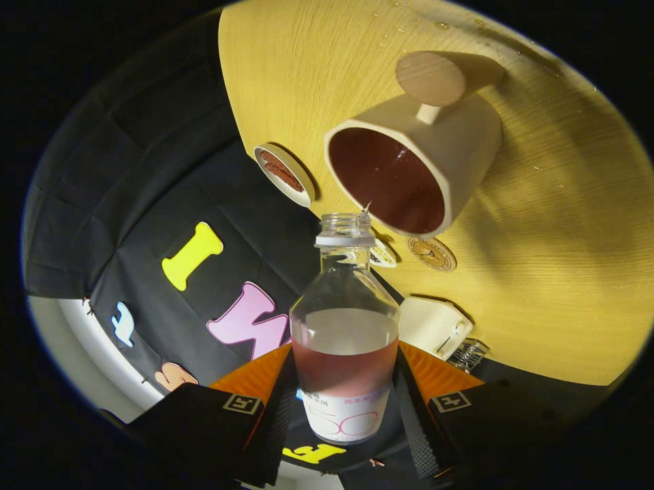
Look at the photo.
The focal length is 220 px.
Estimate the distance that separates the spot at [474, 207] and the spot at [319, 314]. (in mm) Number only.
212
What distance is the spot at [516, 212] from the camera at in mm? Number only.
158
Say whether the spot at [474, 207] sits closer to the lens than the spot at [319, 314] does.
no
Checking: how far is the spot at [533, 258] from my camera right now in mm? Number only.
176
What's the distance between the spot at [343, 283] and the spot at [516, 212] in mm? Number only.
192
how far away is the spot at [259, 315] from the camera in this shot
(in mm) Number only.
728
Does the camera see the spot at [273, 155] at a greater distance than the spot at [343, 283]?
yes
